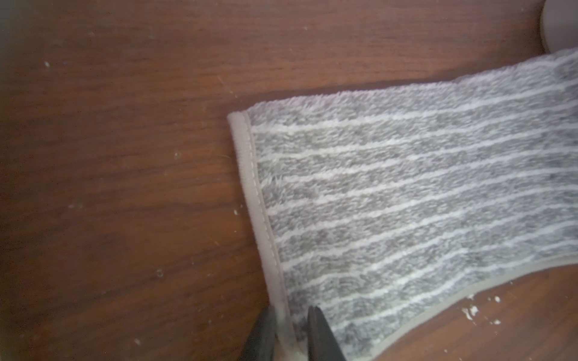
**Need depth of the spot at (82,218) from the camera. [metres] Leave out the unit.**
0.086

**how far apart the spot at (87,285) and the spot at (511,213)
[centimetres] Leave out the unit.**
24.1

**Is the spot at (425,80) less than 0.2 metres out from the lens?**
Yes

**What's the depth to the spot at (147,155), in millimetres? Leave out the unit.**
96

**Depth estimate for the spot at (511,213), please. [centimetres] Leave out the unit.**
13.6

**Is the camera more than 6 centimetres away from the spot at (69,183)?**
Yes

